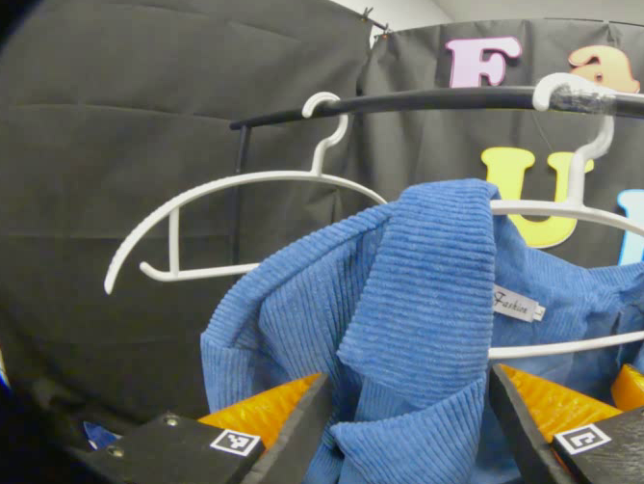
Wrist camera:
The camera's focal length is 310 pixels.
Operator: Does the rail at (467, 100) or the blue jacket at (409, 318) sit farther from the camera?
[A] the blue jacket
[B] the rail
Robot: B
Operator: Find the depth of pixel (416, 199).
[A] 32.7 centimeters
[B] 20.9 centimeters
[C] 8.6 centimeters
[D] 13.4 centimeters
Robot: D
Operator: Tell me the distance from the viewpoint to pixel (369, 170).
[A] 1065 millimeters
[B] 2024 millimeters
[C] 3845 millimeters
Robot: A
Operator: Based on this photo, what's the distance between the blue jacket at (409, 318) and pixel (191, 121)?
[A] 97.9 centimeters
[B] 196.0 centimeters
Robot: A
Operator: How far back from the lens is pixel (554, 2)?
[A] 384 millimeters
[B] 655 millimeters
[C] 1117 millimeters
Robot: C
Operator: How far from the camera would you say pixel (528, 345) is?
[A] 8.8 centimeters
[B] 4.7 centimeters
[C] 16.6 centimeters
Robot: C
